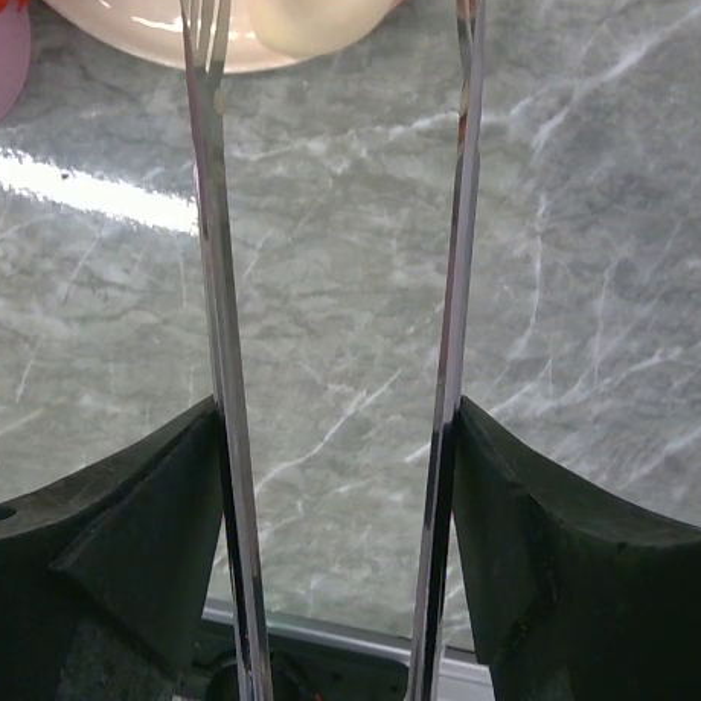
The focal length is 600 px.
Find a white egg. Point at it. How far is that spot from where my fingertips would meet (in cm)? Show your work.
Where the fingertips would meet: at (337, 406), depth ~ 14.9 cm
White egg: at (308, 14), depth ~ 23.6 cm
Forward = object depth - fingertip depth = 23.6 - 14.9 = 8.7 cm
Right of the fingertips ~ -1.5 cm
Down from the fingertips ~ -14.4 cm
Total distance = sqrt(forward**2 + right**2 + down**2) = sqrt(8.7**2 + (-1.5)**2 + (-14.4)**2) = 16.9 cm
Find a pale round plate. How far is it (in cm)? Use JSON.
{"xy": [128, 8], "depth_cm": 23.8}
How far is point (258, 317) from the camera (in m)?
0.30
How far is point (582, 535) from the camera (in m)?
0.06
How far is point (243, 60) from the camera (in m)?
0.24
